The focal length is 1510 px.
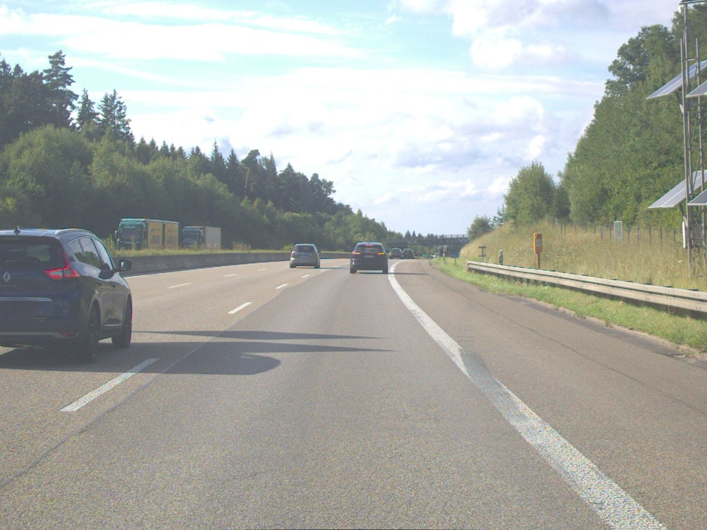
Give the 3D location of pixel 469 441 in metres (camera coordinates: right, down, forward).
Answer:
(0.90, 1.36, 11.73)

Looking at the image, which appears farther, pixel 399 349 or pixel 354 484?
pixel 399 349

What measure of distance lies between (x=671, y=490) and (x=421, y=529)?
6.85ft

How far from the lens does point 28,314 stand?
53.5 feet

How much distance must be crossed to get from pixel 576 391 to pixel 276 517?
773cm

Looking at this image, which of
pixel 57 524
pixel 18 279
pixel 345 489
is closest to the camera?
pixel 57 524

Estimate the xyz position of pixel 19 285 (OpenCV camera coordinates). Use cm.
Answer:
(-356, 21, 1610)

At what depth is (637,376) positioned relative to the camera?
17566mm

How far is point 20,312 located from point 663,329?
40.0 feet

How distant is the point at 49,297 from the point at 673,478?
8.46m

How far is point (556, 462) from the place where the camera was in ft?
34.8

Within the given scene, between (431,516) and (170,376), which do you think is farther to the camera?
(170,376)

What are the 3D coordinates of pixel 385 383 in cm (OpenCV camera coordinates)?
(35, 127, 1640)

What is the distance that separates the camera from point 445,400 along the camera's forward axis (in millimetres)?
14446

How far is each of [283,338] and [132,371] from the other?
644cm

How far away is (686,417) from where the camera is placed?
13571 millimetres

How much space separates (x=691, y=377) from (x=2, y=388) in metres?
7.76

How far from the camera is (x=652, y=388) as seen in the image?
1619 centimetres

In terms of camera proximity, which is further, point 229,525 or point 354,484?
point 354,484

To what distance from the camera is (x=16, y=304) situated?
53.4ft

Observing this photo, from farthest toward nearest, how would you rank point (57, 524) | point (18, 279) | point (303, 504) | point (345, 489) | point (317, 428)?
point (18, 279), point (317, 428), point (345, 489), point (303, 504), point (57, 524)

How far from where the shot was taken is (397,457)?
10813 millimetres

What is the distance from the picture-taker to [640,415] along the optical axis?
44.3 feet
